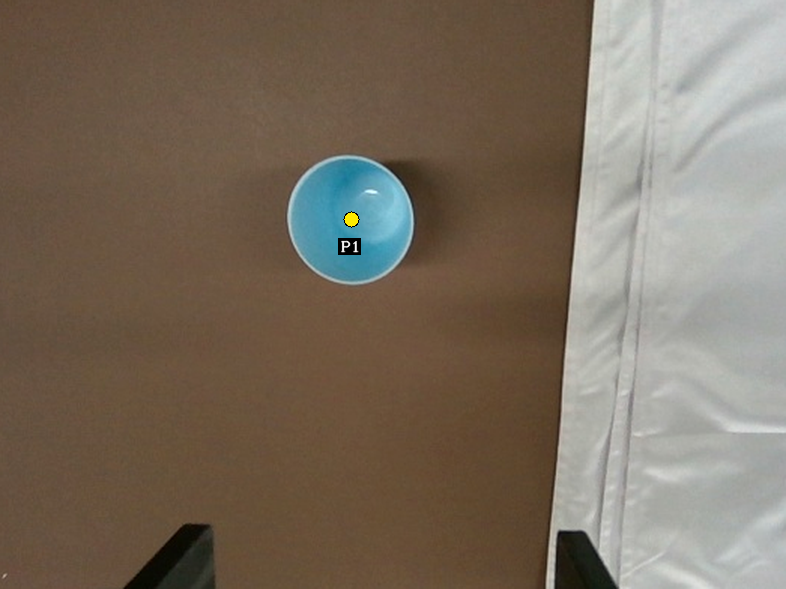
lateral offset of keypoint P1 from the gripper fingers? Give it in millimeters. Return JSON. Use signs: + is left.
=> {"left_mm": 43}
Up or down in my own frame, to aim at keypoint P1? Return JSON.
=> {"estimate": "up"}
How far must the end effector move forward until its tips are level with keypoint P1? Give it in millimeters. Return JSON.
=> {"estimate_mm": 278}
